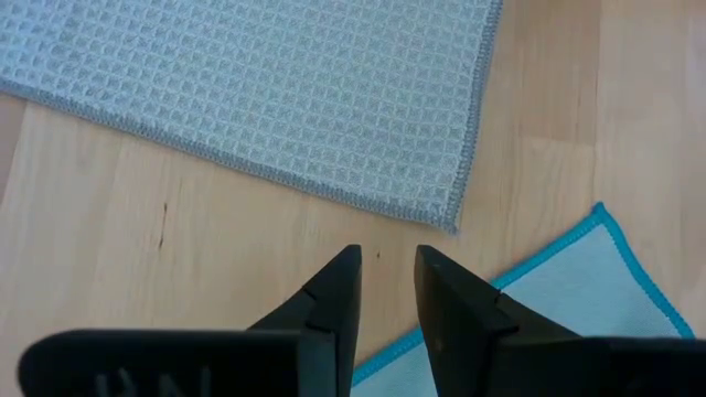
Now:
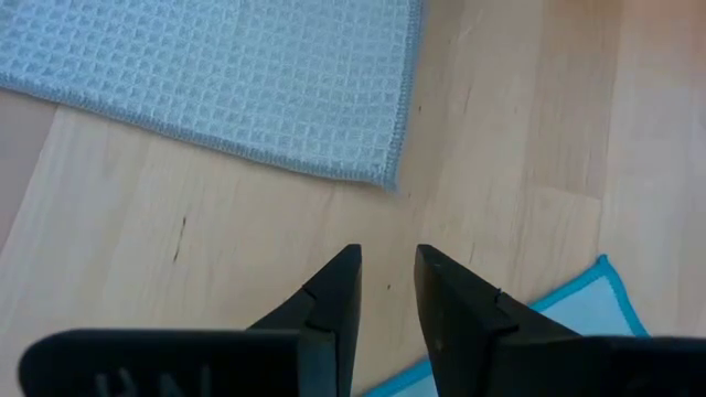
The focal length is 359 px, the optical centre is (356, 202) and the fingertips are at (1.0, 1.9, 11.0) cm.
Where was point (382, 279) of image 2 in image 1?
[370, 250]
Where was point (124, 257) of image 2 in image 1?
[108, 248]
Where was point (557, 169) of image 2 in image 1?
[545, 118]
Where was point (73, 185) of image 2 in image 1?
[50, 182]
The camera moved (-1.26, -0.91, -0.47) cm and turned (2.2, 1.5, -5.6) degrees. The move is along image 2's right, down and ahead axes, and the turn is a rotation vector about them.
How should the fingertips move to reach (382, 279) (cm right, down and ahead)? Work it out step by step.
Match in image 1: (370, 250)
Lens distortion: small
Corrected for the turn = (370, 250) rotated by (-2.2, -1.5, 5.6) degrees = (355, 265)
Disparity in x = 355 - 382 = -27 px
Pixels from centre = 355 - 356 = -1 px
Depth = (focal length · move right - pixels from centre · move ahead) / disparity = (359 · (-1.26) - (-1) · (-0.47)) / (-27) = (-452.34 - 0.47) / (-27) = -452.81 / (-27) = 16.8 cm
Right of the camera = (x - centre x) · depth / focal length = (382 - 356) · 16.8 / 359 = 1.2 cm
Down from the camera = (y - centre y) · depth / focal length = (279 - 202) · 16.8 / 359 = 3.6 cm
From the fingertips = (right, down, depth) - fingertips = (1.2, 3.6, 16.8) - (1.0, 1.9, 11.0) = (0.2, 1.7, 5.8) cm
Would closing now pinch that exact spot? no
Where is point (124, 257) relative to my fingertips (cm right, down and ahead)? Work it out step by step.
Match in image 1: (108, 248)
Lens distortion: small
Corrected for the turn = (108, 248) rotated by (-2.2, -1.5, 5.6) degrees = (89, 238)
Disparity in x = 89 - 124 = -35 px
Pixels from centre = 89 - 356 = -267 px
Depth = (focal length · move right - pixels from centre · move ahead) / disparity = (359 · (-1.26) - (-267) · (-0.47)) / (-35) = (-452.34 - 125.49) / (-35) = -577.83 / (-35) = 16.5 cm
Right of the camera ≈ -10.8 cm
Down from the camera ≈ 2.6 cm
From the fingertips = (right, down, depth) - fingertips = (-10.8, 2.6, 16.5) - (1.0, 1.9, 11.0) = (-11.8, 0.7, 5.5) cm
Would closing now pinch that exact spot? no
